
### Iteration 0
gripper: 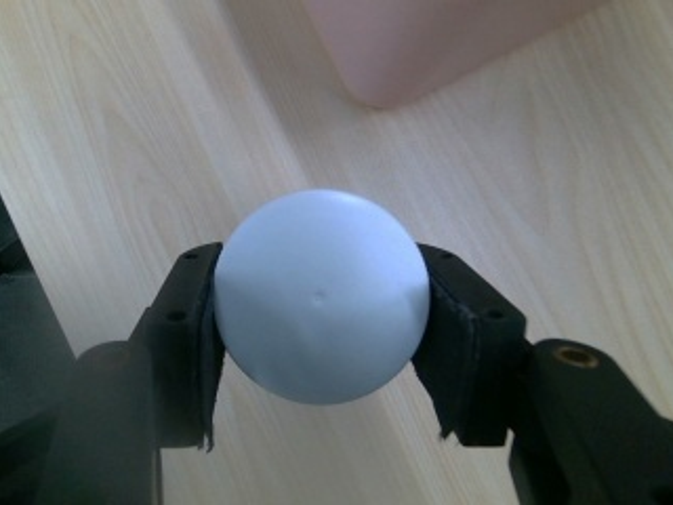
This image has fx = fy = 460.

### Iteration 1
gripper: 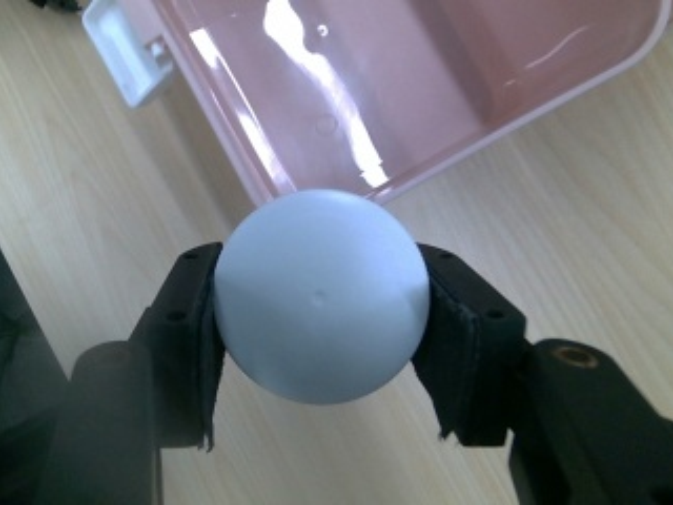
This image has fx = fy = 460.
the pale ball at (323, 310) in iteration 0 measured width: 4.0 cm
